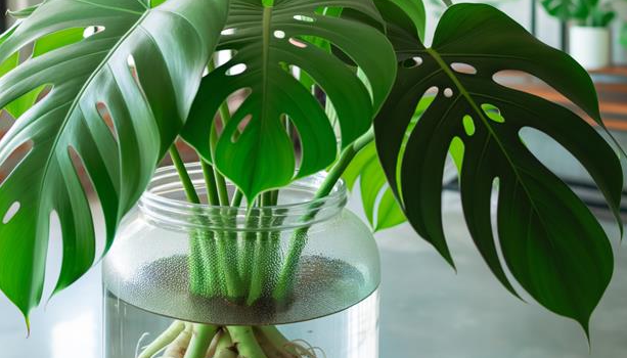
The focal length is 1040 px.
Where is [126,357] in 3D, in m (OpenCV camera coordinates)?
(-0.21, 0.20, 1.18)

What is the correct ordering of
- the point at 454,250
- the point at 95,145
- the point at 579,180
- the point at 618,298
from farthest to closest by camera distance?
the point at 579,180 > the point at 454,250 > the point at 618,298 > the point at 95,145

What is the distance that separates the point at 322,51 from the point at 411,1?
36 cm

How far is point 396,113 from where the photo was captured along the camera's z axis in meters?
0.97

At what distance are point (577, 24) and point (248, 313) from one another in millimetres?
4308

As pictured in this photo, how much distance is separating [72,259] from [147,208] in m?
0.26

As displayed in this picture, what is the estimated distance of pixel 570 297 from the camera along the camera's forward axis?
0.99 m

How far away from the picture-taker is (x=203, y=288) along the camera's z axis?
41.8 inches

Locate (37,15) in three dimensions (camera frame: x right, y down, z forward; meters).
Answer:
(-0.25, -0.15, 0.96)

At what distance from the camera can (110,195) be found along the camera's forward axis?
83 centimetres

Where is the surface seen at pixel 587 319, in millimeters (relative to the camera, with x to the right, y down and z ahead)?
(264, 136, 1007)

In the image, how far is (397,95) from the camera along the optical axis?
978 millimetres

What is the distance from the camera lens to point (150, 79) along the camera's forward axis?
83 centimetres

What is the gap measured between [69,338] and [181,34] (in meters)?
2.38

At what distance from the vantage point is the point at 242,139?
2.93ft

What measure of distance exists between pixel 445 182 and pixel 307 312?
4606mm

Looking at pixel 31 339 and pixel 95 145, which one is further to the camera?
pixel 31 339

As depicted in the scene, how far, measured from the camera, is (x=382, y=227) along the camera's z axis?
57.4 inches

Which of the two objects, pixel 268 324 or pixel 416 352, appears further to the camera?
pixel 416 352

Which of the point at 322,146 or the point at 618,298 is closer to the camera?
the point at 322,146

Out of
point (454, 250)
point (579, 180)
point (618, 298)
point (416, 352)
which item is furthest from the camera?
point (579, 180)

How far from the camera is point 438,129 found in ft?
3.35

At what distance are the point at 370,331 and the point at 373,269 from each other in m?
0.12
